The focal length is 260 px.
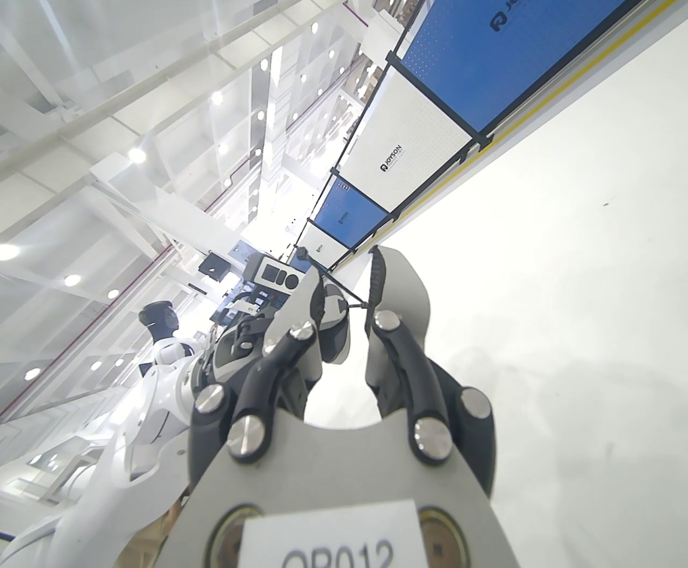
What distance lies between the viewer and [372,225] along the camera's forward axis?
354.8 centimetres

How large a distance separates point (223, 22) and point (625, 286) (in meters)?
7.692

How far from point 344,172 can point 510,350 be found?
10.244ft

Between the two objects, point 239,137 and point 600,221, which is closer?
point 600,221

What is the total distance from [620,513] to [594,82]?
2071 millimetres

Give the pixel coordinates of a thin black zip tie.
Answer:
(344, 288)

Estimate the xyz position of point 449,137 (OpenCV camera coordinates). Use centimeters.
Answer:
(92.9, -122.6, 222.6)

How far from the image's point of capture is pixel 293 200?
6.584 meters

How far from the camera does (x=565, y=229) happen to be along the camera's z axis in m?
0.219

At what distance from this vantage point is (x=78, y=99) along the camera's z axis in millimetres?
3757

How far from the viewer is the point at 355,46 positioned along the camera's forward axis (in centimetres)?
687.8

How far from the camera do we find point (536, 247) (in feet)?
0.770

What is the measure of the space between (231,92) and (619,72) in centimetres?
737.0

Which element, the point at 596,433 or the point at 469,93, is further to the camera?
the point at 469,93

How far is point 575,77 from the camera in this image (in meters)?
1.494

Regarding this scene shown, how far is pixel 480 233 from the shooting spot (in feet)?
1.062

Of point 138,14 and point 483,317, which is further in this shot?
point 138,14

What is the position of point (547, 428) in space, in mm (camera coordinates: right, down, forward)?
(123, 97, 149)
